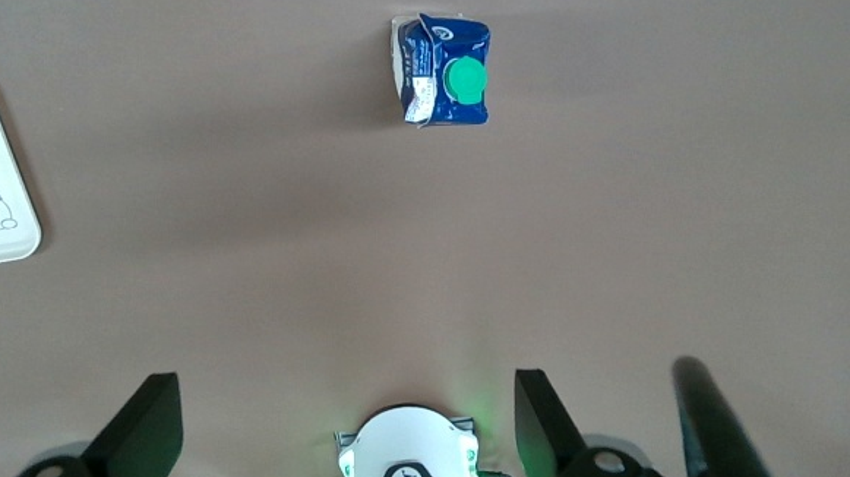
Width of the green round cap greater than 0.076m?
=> No.
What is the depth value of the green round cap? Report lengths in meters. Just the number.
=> 0.420
